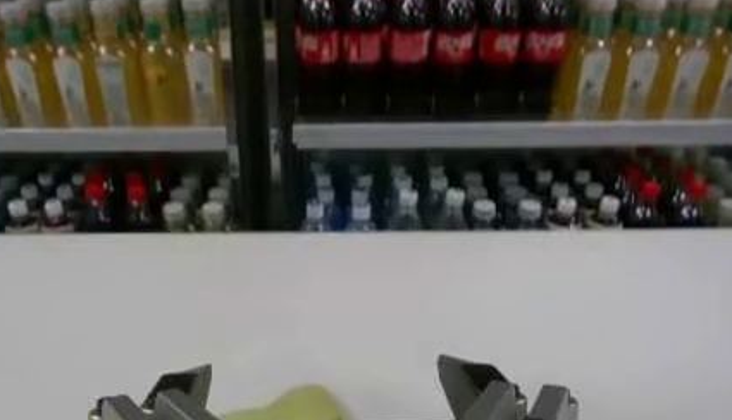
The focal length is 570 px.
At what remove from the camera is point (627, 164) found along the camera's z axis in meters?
1.15

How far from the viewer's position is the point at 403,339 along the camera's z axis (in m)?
0.35

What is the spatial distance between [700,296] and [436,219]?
0.64 meters

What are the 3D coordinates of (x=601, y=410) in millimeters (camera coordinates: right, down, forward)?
(123, 106, 304)

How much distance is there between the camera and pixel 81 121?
928 millimetres

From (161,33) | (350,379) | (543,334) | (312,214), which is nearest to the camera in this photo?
(350,379)

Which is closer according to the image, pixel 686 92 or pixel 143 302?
pixel 143 302

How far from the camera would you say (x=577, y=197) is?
109.9 centimetres

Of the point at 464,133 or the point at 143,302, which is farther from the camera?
the point at 464,133

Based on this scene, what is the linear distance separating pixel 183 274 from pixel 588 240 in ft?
1.03

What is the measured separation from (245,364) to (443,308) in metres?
0.14

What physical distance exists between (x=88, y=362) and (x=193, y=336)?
0.06 meters

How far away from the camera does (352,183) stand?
44.99 inches

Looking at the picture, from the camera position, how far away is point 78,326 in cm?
34.4

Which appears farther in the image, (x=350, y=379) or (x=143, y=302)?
(x=143, y=302)

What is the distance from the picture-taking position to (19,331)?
0.34m

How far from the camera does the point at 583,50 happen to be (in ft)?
3.07

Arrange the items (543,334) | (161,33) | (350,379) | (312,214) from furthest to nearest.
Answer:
(312,214)
(161,33)
(543,334)
(350,379)

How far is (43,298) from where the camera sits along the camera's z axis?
369 mm

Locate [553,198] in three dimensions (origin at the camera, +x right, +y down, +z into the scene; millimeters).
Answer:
(340, -18, 1083)

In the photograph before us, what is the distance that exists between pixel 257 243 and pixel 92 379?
172 mm

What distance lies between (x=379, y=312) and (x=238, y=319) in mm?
92

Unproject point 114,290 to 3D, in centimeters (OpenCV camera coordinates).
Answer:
(-17.5, 5.6, 38.1)
